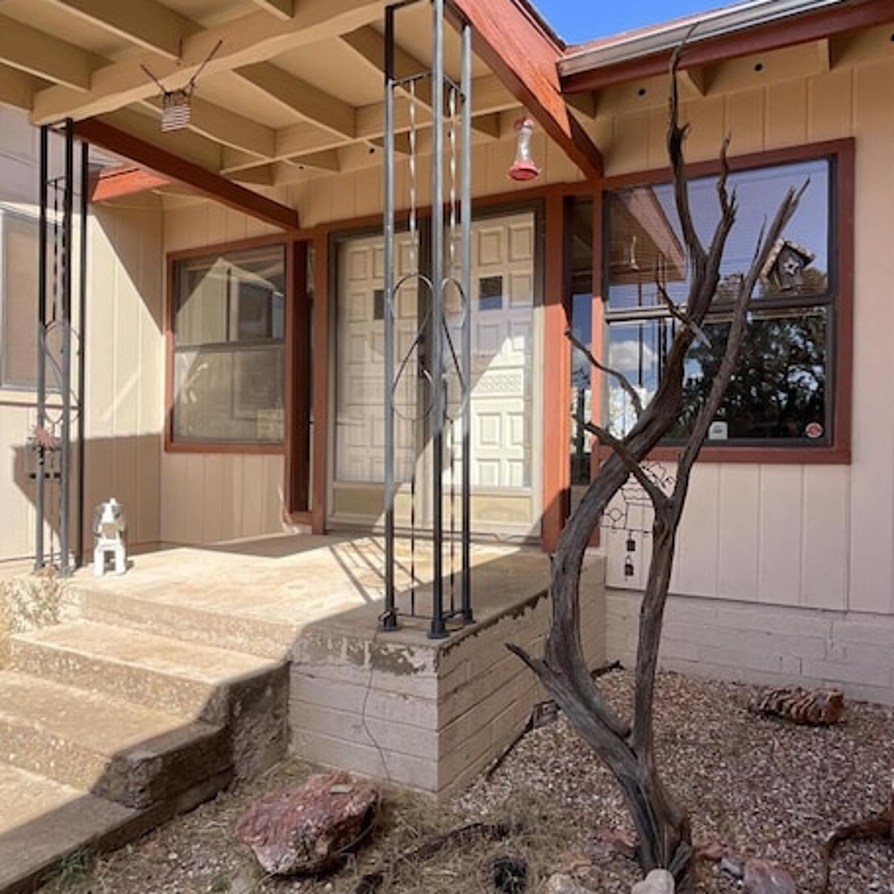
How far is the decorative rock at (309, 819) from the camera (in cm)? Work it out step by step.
Edge pixels: (248, 852), (380, 795)
True size ≈ 39.7 cm
Size in the image = √((380 − 248)² + (852 − 795)²) = 144 px
Focal length ≈ 750 px
Depth = focal length × true size / size in the image = 750 × 39.7 / 144 = 206.8 cm
